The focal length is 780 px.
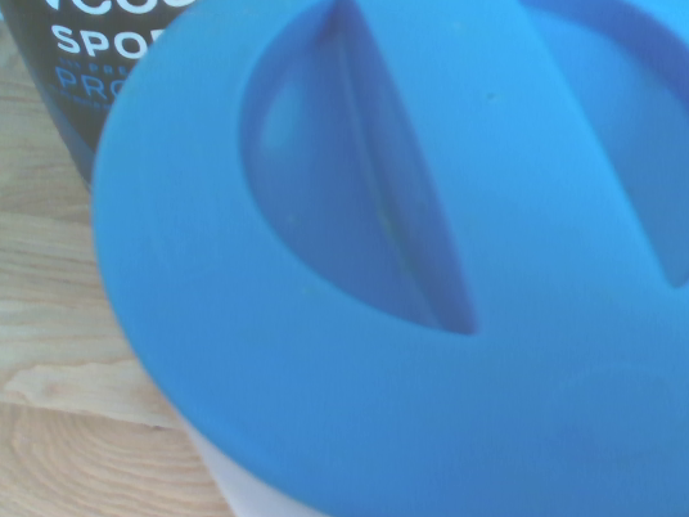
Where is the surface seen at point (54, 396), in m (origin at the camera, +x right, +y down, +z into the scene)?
(-0.124, 0.059, 0.336)

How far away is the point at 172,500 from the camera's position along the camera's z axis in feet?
1.026

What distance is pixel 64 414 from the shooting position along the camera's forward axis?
0.332 m

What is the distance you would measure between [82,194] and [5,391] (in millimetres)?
107

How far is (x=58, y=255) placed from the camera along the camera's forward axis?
0.374 metres

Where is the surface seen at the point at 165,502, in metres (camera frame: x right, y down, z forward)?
(-0.071, 0.097, 0.312)

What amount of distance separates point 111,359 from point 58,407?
0.094 ft

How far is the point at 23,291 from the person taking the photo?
1.193 feet

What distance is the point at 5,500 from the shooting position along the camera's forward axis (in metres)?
0.313

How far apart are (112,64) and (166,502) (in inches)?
6.67

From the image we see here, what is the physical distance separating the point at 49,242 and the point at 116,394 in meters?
0.089

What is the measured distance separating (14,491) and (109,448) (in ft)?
0.129

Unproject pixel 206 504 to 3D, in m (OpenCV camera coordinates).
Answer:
(-0.055, 0.098, 0.312)

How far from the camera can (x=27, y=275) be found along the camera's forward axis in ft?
1.208

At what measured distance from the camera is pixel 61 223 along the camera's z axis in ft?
1.259

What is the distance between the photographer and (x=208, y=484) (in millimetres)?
317

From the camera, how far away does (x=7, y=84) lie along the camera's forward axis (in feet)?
1.419

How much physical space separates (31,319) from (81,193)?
73mm
